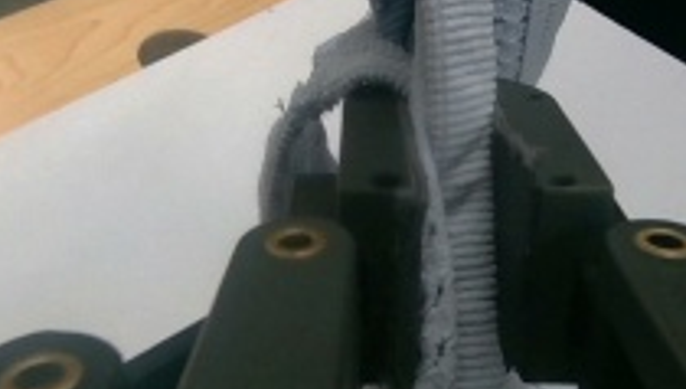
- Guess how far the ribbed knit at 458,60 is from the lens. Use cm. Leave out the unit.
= 10.0
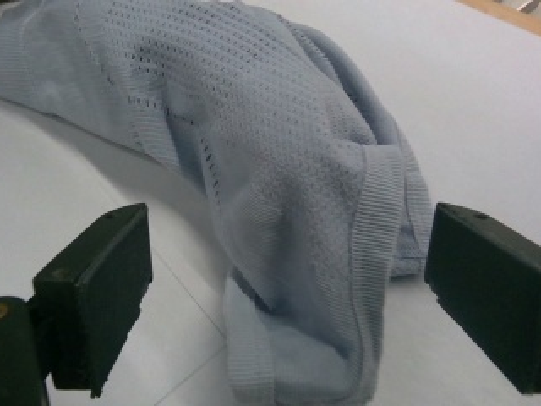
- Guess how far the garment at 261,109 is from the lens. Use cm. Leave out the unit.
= 13.1
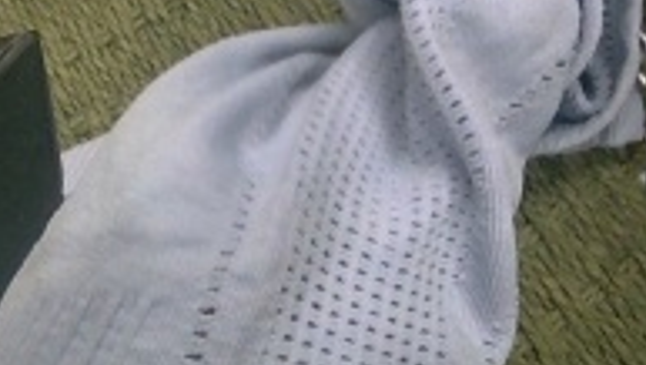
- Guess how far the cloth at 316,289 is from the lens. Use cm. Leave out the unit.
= 13.5
